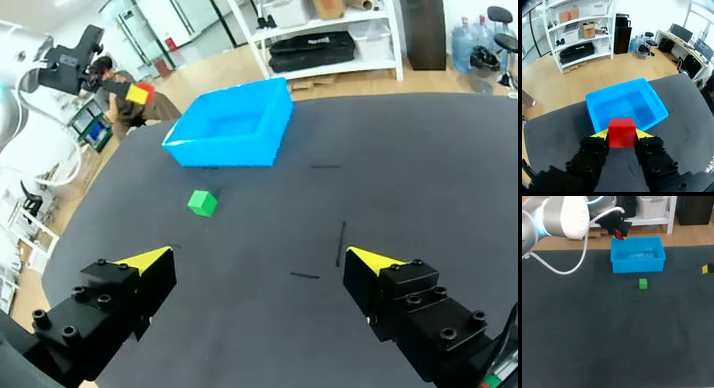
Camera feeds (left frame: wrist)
### how wide the green cube located at 202,202 is?
4.6 centimetres

### Depth of the green cube located at 202,202 from the viewer?
35.4 centimetres

